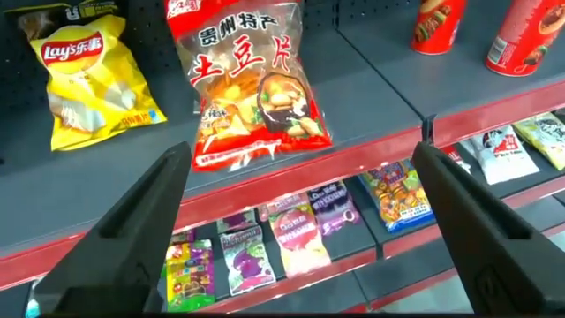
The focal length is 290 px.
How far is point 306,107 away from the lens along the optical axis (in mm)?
357

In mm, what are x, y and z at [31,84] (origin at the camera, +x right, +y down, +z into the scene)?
(-438, -140, 490)

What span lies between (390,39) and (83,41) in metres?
0.491

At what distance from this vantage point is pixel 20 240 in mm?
339

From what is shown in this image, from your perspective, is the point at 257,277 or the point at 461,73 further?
the point at 257,277

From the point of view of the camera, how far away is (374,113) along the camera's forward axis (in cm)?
40.3

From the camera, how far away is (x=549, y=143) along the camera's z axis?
2.760 ft

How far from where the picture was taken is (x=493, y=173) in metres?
0.793

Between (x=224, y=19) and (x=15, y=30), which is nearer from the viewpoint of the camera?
(x=224, y=19)

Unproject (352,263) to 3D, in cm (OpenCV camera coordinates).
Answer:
(17.1, 24.7, 71.5)

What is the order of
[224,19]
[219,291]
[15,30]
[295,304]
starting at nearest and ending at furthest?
[224,19] → [15,30] → [219,291] → [295,304]

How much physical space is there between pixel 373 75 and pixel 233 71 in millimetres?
237

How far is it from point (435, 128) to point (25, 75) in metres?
0.660

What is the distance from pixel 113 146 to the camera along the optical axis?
16.89 inches

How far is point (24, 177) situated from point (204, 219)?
284mm

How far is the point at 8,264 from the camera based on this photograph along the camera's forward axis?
33.1cm

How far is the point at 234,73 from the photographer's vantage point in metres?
0.341

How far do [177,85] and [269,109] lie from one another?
0.247 metres

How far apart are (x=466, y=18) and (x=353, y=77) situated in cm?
26.2

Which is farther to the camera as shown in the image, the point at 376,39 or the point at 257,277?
the point at 257,277

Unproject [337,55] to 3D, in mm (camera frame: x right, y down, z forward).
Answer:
(95, -193, 505)

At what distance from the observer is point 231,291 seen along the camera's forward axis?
666 millimetres

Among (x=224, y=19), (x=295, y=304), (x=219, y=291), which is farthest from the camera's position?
(x=295, y=304)
